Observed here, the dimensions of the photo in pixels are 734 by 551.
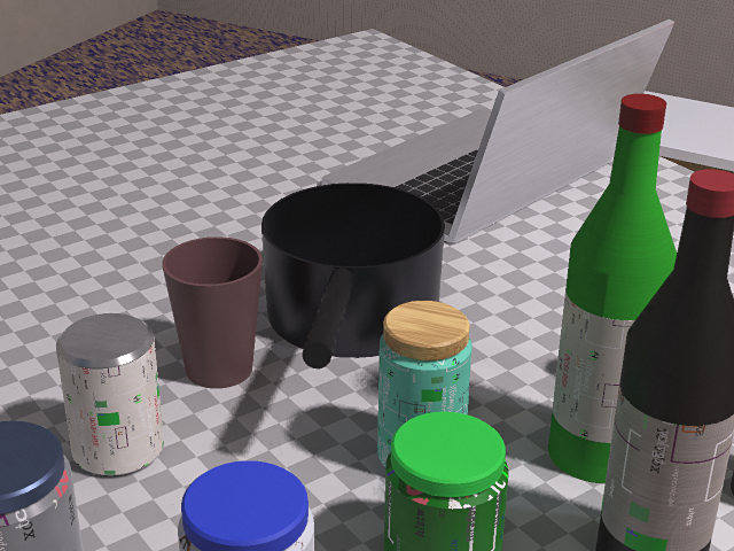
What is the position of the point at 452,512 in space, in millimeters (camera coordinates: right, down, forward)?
(56, 155, 770)

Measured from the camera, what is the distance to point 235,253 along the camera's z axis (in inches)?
40.49

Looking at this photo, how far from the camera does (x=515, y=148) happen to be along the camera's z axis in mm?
1217

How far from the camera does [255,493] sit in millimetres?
678

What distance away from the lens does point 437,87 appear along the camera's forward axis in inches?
64.87

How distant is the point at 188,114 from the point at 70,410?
735mm

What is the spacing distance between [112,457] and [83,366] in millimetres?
85

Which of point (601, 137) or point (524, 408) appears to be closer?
point (524, 408)

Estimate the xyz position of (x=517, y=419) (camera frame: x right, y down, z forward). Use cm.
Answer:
(12.6, 12.1, 99.1)

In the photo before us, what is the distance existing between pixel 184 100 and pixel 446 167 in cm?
41.8

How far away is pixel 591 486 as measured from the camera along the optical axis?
0.919 metres

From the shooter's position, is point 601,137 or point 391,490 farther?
point 601,137

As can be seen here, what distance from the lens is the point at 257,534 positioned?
25.52 inches

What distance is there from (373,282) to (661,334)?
1.138ft

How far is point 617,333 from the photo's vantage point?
0.852m

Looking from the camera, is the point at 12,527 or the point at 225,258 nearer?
the point at 12,527

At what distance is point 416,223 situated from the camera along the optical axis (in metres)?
1.149
